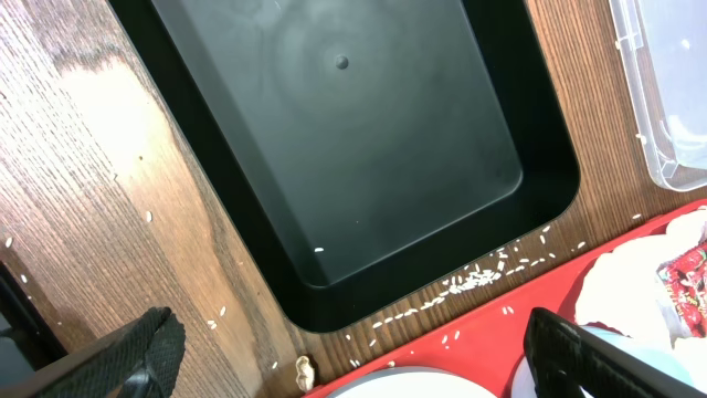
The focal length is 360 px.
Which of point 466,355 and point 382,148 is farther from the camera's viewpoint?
point 466,355

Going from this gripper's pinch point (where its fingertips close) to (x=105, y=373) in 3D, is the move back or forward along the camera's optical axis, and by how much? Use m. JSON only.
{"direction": "back", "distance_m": 0.027}

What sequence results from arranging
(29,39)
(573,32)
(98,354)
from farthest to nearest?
(573,32) → (29,39) → (98,354)

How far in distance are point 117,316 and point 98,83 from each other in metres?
0.142

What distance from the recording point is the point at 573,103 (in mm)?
243

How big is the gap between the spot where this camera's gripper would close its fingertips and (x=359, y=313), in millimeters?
116

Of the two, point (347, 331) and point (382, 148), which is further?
point (347, 331)

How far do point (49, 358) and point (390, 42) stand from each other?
0.271 m

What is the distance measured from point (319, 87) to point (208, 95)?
0.065 meters

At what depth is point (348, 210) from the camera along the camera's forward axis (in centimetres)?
23.0

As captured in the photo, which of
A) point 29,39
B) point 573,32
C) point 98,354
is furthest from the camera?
point 573,32

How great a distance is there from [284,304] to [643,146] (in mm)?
269

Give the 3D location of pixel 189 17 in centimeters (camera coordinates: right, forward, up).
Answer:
(-9.2, 20.0, 10.3)

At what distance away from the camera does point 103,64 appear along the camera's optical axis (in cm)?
20.1

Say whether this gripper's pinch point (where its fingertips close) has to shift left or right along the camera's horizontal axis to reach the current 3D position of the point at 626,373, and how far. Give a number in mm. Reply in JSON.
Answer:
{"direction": "right", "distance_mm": 48}

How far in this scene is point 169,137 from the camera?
0.694 ft

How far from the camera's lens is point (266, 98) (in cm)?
21.2

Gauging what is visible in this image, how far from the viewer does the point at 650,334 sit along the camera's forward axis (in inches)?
10.35

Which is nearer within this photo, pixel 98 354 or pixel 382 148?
pixel 98 354

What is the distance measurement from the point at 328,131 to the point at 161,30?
0.107 m

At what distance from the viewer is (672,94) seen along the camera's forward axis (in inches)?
9.67

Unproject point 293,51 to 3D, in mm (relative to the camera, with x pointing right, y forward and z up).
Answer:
(-36, 210, 87)

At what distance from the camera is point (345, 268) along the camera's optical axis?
0.776 feet

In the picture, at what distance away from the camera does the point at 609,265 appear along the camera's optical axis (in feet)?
0.839

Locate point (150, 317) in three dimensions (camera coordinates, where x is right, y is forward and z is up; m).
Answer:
(-0.048, 0.083, -0.028)

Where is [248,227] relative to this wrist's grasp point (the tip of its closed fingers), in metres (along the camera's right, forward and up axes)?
(-0.059, 0.107, 0.018)

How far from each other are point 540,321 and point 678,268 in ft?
0.818
